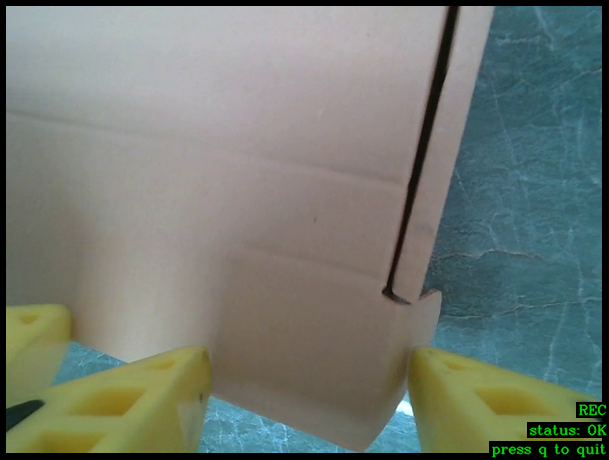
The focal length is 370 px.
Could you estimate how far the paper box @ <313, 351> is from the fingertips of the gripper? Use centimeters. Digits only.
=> 1.1
